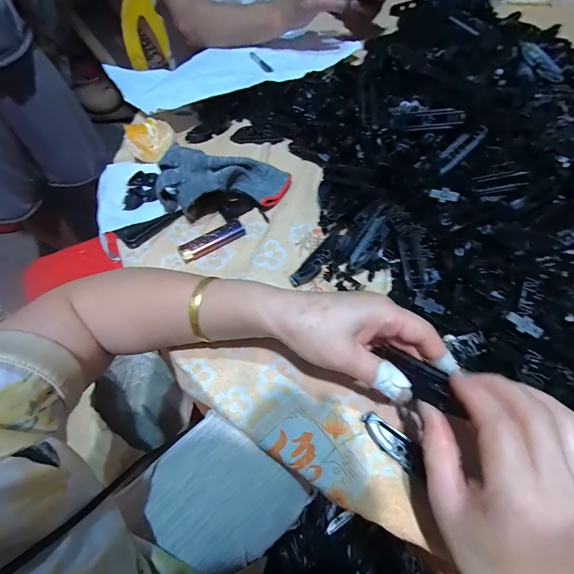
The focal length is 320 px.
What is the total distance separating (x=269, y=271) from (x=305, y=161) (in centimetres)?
20.7

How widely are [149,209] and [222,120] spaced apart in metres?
0.215

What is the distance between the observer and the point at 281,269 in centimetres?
35.1

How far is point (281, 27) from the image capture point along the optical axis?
64.0 cm

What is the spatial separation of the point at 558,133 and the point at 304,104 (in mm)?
318

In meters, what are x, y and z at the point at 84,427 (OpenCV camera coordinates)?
(-0.341, 0.237, 0.545)

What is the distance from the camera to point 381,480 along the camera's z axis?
24.5cm

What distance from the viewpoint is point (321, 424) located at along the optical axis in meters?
0.267

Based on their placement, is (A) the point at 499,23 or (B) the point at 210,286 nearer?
(B) the point at 210,286

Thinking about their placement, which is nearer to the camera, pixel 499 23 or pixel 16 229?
pixel 499 23

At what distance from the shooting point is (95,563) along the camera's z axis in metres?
0.210

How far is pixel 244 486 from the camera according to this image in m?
0.288

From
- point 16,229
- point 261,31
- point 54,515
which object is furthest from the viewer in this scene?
point 16,229

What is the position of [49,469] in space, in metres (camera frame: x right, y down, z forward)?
(-0.143, 0.110, 0.195)

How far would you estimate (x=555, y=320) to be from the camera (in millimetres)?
275

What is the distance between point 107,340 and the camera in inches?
10.85

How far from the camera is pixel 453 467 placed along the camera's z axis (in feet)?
0.625

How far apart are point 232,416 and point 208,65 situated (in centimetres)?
69.8

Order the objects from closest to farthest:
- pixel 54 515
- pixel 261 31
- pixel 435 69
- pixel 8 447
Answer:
1. pixel 8 447
2. pixel 54 515
3. pixel 435 69
4. pixel 261 31

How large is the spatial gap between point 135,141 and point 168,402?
44.0 cm

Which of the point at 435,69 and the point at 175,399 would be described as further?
the point at 175,399

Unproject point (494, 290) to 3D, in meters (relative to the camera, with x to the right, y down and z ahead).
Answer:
(0.192, 0.003, 0.300)

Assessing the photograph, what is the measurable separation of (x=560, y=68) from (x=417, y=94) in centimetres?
21.4
